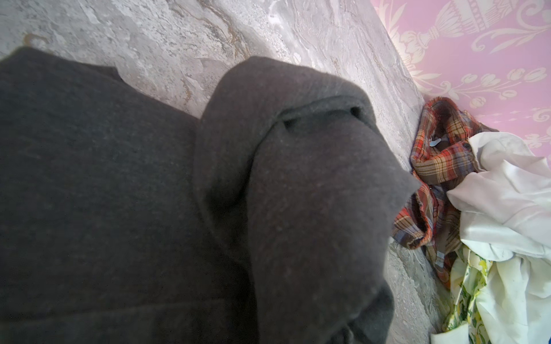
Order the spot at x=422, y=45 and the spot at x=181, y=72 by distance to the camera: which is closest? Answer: spot at x=181, y=72
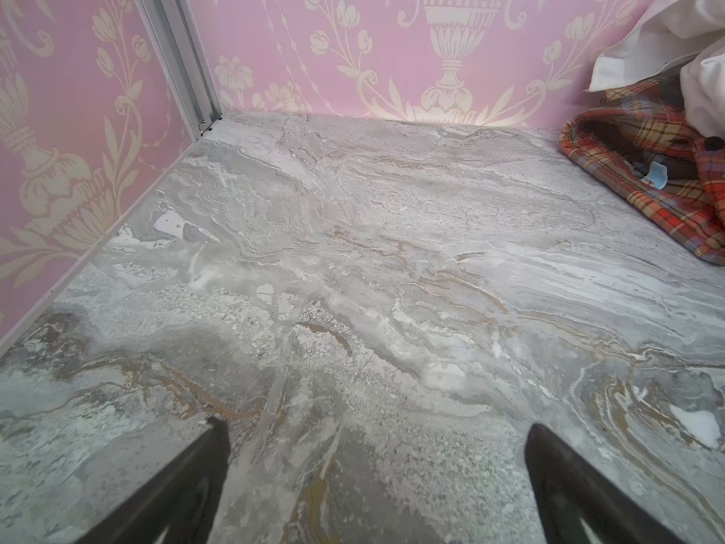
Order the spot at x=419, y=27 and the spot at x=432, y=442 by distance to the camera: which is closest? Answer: spot at x=432, y=442
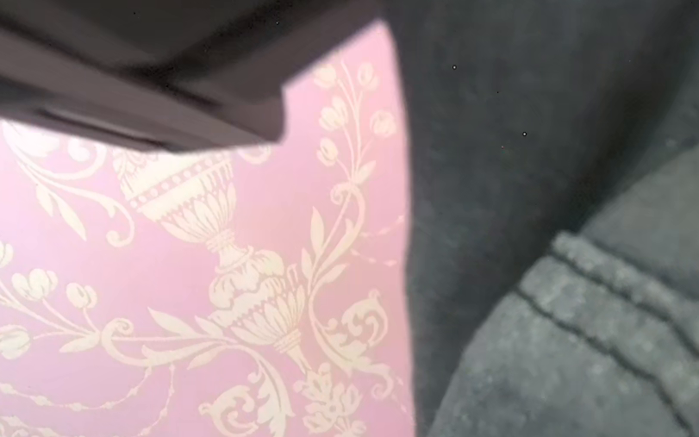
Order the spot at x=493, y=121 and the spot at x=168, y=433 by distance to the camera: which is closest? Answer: spot at x=493, y=121
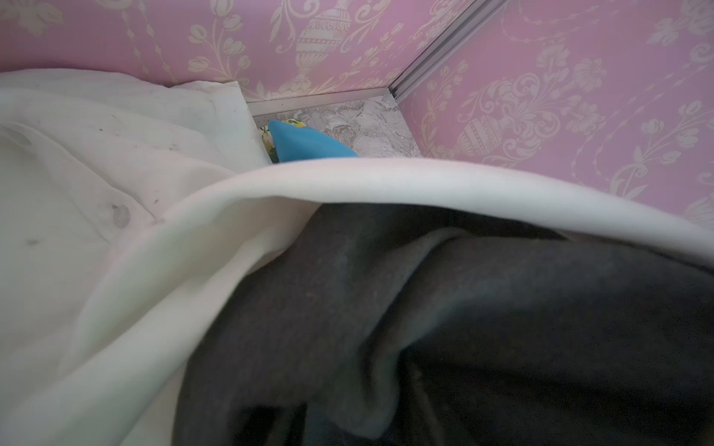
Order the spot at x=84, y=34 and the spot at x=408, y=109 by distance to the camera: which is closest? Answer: spot at x=84, y=34
